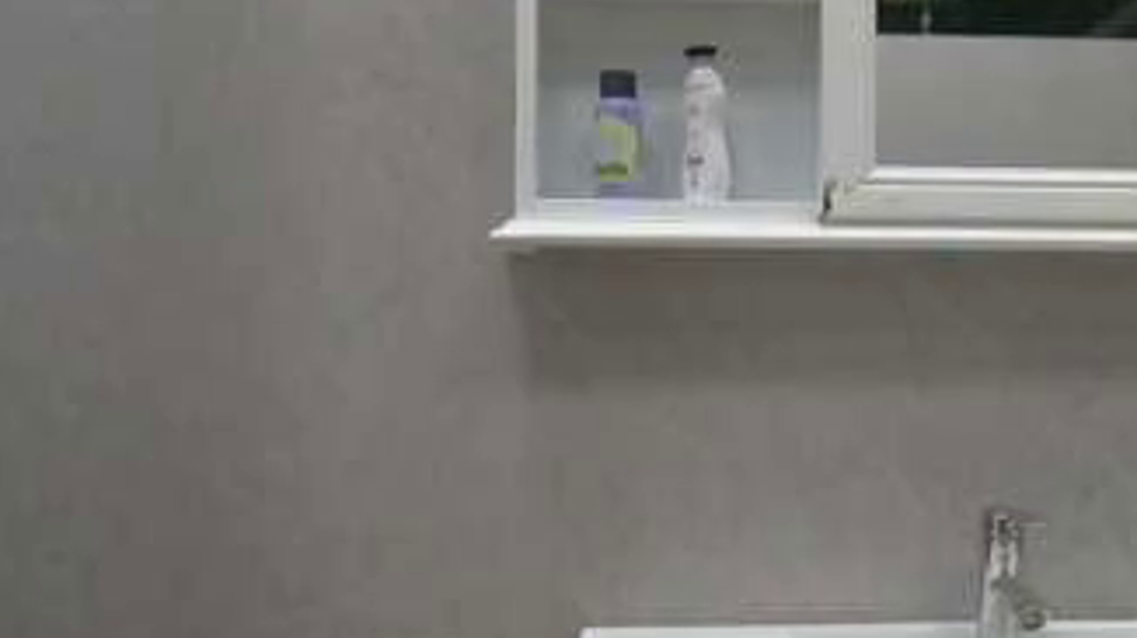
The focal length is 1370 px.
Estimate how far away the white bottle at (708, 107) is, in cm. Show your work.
Real size ≈ 14.6 cm
Edge pixels: (708, 47), (708, 203)
Size in the image = 203 - 47 = 156 px
Distance from the camera = focal length · real size / size in the image = 1370 · 14.6 / 156 = 128.2 cm
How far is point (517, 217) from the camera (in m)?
1.225
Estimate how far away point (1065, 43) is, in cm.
129.3
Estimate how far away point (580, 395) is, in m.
1.334
